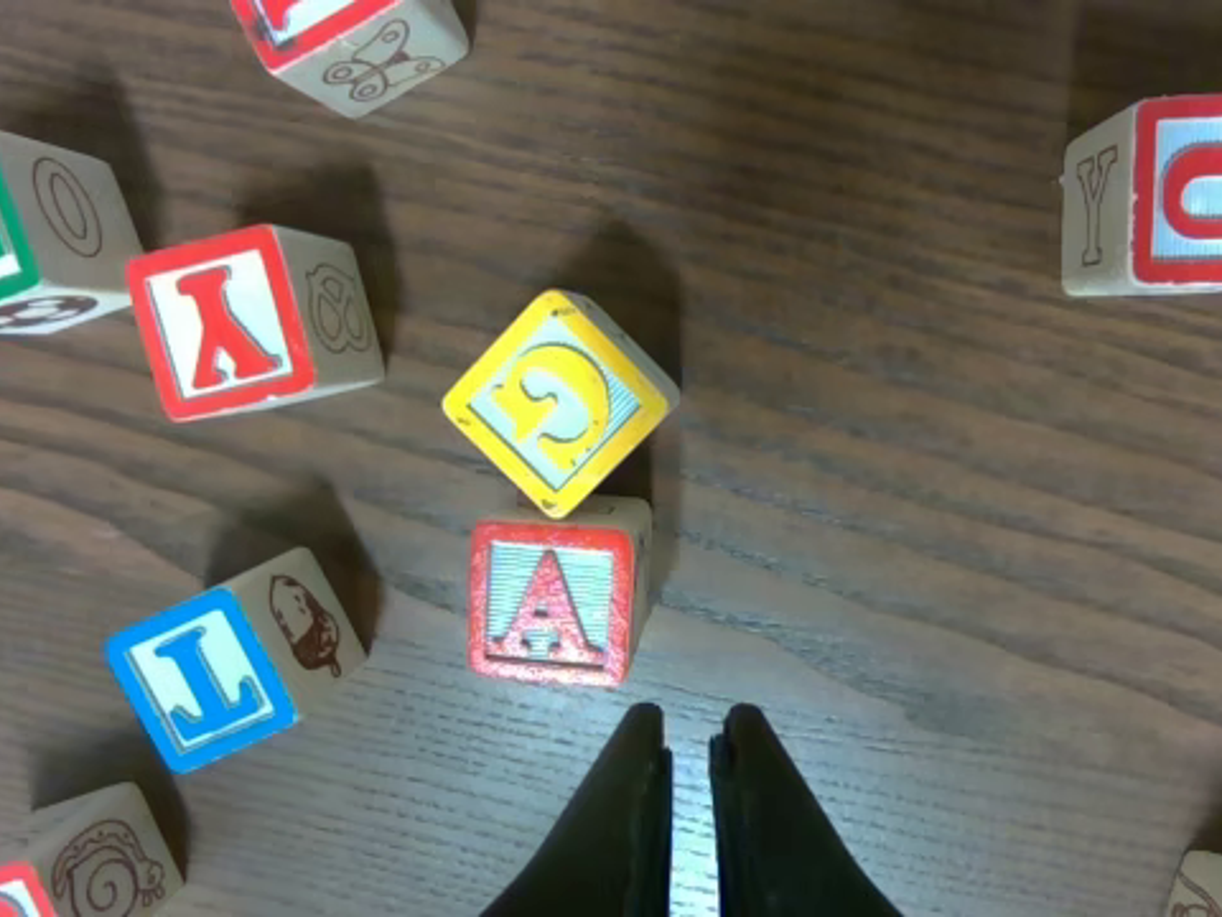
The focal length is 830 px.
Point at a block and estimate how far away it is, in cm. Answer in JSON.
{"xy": [1192, 179], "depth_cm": 13.3}
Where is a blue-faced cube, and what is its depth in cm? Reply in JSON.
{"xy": [230, 663], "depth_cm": 15.6}
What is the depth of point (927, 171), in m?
0.164
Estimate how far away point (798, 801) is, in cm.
7.0
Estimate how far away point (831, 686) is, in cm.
18.1
